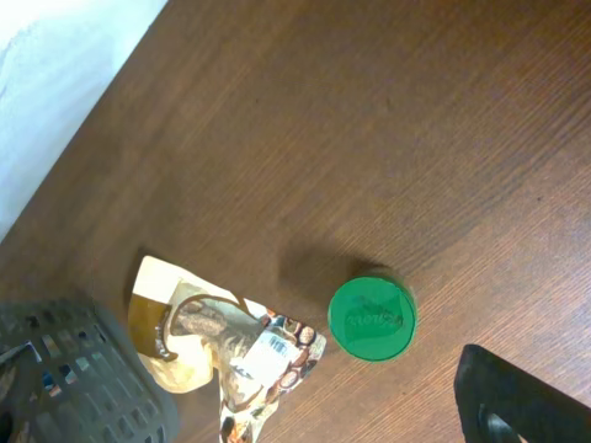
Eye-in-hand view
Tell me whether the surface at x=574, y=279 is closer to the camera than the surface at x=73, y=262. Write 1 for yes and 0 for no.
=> 1
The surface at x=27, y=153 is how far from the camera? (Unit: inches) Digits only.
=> 18.4
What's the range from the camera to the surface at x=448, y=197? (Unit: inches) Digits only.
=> 14.9
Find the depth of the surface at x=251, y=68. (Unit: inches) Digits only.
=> 17.0
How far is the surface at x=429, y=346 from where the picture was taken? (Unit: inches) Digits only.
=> 15.0
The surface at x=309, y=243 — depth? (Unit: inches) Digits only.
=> 16.2
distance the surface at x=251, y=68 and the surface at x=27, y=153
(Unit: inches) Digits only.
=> 11.9
